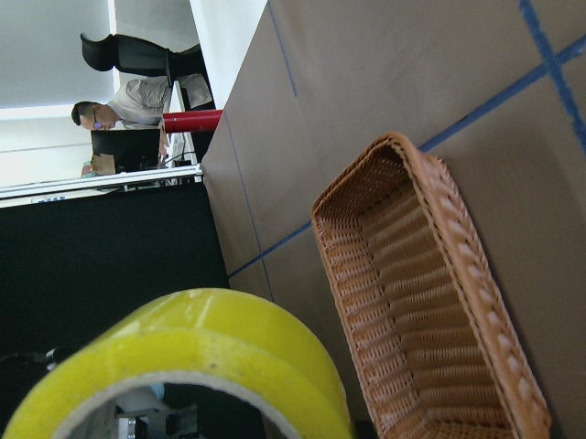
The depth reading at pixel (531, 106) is 0.34 m.
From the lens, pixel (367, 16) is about 0.52 m away.
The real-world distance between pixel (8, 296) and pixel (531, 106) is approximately 1.36 m.
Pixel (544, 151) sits 0.34 m from the camera.
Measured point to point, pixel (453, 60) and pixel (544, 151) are 0.13 m apart.
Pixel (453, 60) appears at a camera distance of 0.41 m.
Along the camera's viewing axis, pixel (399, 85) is 0.48 m out.
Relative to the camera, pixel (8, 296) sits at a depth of 1.20 m.
